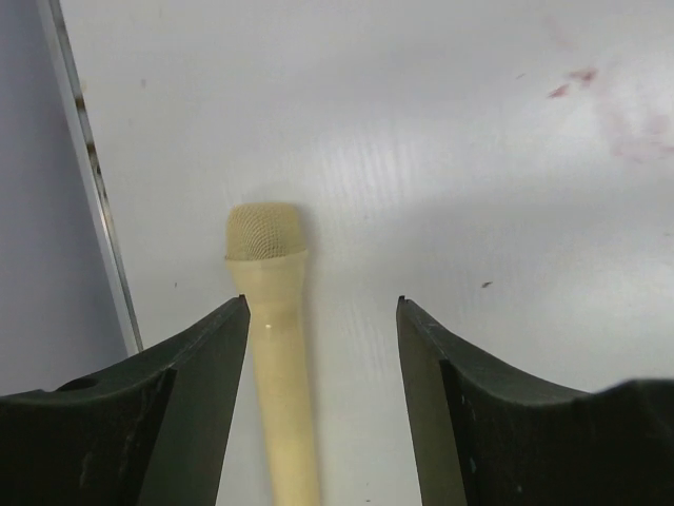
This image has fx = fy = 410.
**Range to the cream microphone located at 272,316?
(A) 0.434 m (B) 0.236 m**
(B) 0.236 m

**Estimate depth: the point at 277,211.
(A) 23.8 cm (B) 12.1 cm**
(A) 23.8 cm

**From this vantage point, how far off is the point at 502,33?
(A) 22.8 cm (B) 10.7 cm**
(A) 22.8 cm

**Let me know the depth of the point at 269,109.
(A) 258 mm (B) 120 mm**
(A) 258 mm

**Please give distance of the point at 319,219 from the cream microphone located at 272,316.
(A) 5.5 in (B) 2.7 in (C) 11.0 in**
(B) 2.7 in

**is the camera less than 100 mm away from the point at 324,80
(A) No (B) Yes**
(A) No

